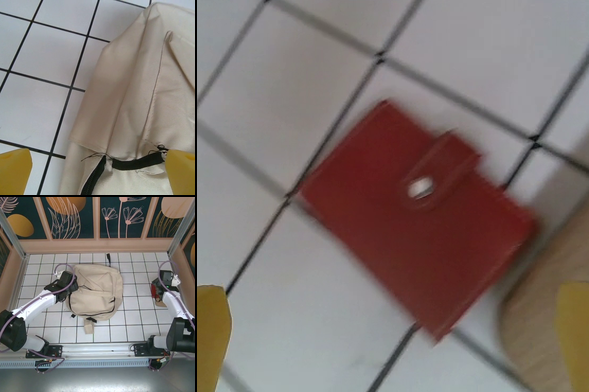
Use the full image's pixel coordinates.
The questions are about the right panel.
In the pointing direction, the distance still to close between the jaws and the red wallet seen at (420,212) is 10.2 cm.
The side offset from the fingertips to the red wallet seen at (420,212) works out to 1.6 cm to the right.
